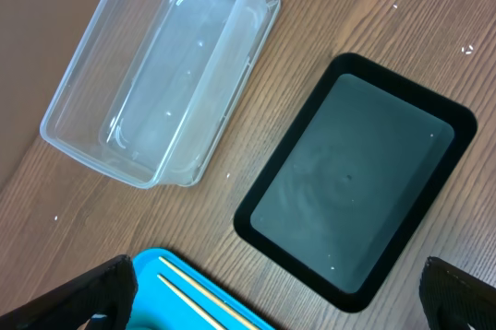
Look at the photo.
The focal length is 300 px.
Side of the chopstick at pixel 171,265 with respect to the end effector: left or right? Left.
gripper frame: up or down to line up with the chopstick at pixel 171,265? Down.
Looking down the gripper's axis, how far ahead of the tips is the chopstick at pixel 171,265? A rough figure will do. 25 cm.
